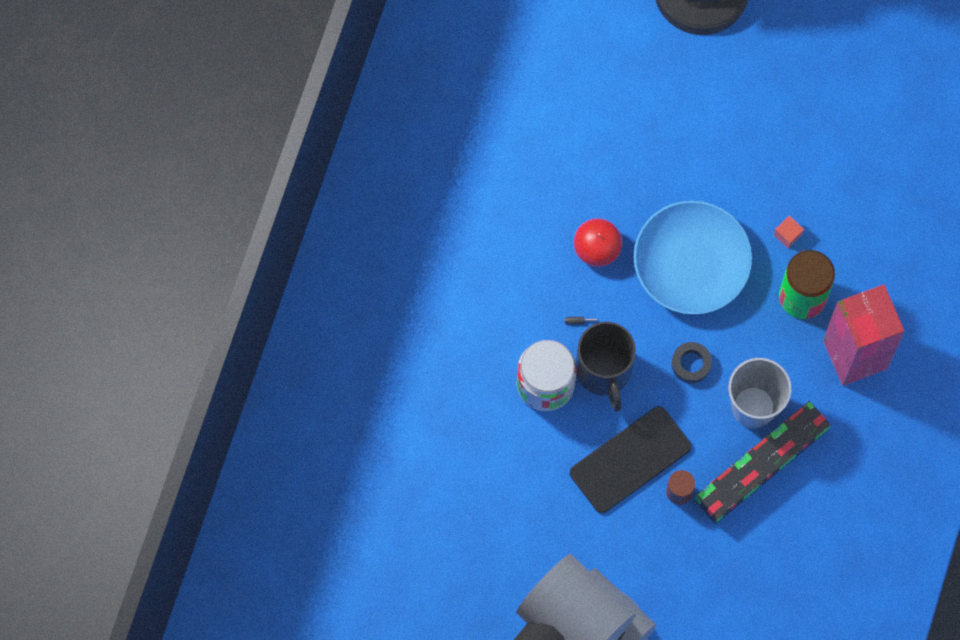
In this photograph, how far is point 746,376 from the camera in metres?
5.287

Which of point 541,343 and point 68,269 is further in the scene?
point 68,269

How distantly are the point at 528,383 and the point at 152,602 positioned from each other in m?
0.598

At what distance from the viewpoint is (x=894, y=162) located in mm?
5426

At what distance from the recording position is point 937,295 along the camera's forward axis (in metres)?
5.377

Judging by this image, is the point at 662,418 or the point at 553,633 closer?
the point at 553,633

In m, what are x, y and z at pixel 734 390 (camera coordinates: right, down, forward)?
(0.344, 0.095, 5.288)

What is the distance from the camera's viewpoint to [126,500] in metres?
6.030

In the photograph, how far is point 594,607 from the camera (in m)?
4.779

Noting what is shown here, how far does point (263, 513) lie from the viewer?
17.336ft

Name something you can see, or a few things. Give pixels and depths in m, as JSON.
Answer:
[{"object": "bowl", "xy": [692, 257], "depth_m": 5.382}, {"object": "box", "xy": [762, 462], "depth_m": 5.273}]

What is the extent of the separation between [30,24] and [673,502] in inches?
60.40

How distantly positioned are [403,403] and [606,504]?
309 mm

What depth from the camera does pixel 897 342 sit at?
520.7cm

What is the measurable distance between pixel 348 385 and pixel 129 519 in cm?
80.8

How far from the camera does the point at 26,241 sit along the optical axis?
6136mm

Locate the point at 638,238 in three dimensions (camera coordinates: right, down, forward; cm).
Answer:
(21.7, -11.2, 535.6)
